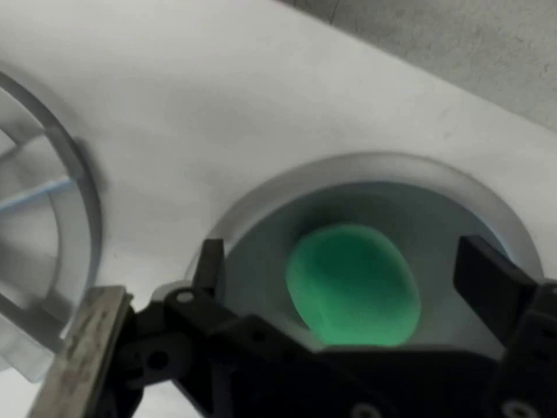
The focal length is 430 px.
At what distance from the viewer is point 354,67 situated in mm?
165

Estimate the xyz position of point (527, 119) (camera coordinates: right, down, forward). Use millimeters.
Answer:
(101, -36, 175)

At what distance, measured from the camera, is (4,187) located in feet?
0.473

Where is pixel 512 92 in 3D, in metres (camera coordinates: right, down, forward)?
(0.352, -0.175, 0.652)

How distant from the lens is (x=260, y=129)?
169 mm

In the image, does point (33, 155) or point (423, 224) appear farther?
point (423, 224)

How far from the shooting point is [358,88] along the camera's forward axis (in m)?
0.168

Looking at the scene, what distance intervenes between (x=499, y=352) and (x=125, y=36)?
20.9cm

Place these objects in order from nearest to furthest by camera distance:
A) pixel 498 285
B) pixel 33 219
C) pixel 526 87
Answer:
pixel 498 285, pixel 33 219, pixel 526 87

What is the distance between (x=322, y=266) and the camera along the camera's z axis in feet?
0.538

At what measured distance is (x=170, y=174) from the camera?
0.565 ft

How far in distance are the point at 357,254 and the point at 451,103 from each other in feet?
0.234

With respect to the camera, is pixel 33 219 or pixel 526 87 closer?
pixel 33 219

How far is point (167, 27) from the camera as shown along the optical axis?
0.516 ft

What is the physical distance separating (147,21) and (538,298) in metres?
0.155

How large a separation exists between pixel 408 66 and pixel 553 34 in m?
0.610

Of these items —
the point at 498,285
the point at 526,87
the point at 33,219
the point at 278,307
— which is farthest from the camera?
the point at 526,87

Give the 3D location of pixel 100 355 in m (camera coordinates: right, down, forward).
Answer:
(-0.038, 0.032, 0.090)

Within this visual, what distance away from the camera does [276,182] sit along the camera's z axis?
17.4cm

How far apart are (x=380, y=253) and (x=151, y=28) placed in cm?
12.1

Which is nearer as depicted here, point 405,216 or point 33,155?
point 33,155

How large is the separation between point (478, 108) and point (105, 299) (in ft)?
0.504

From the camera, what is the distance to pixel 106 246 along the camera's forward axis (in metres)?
0.179
